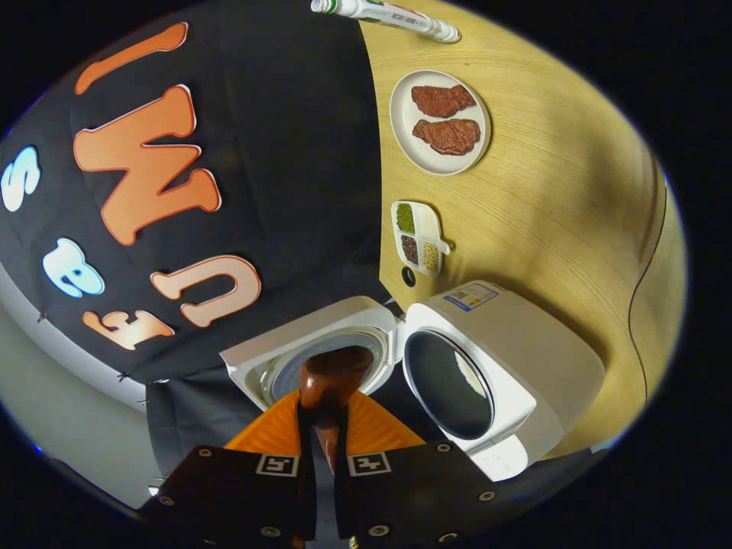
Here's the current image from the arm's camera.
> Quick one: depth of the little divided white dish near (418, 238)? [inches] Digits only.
21.4
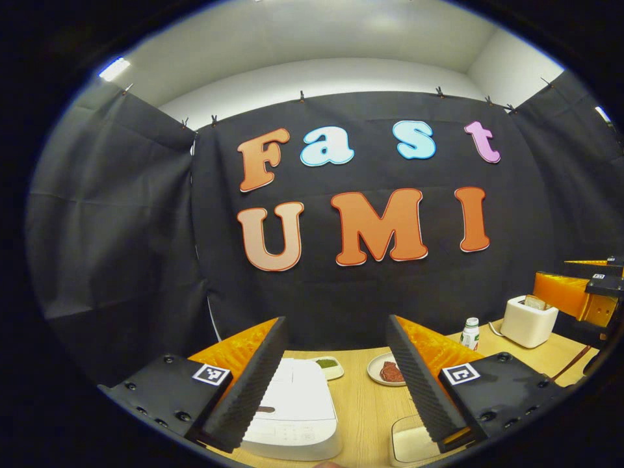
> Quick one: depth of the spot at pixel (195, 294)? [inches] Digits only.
36.4
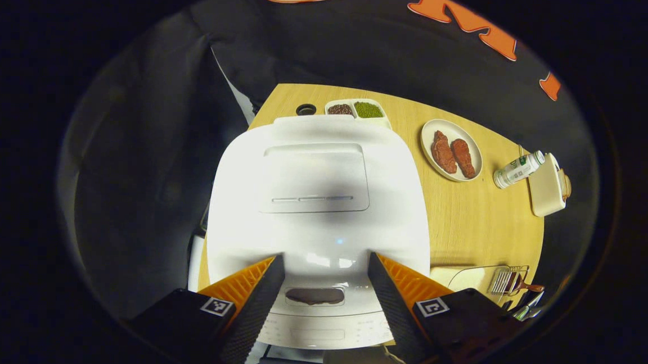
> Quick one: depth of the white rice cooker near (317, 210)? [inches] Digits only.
6.1
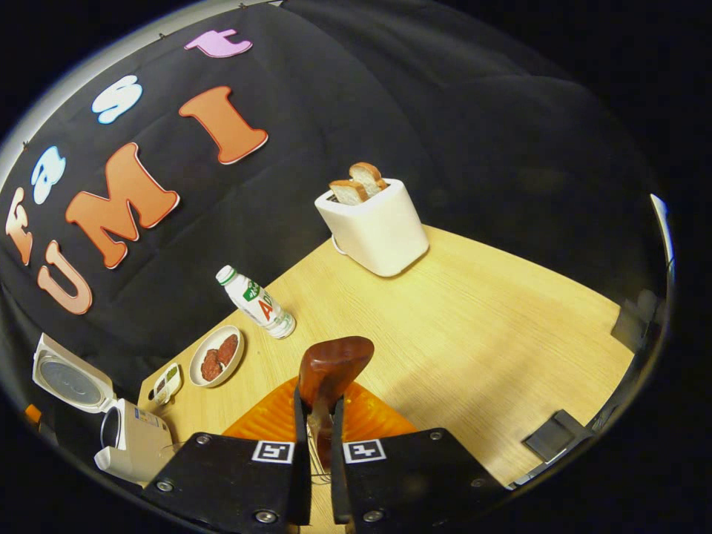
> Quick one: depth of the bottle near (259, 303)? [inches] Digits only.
15.9
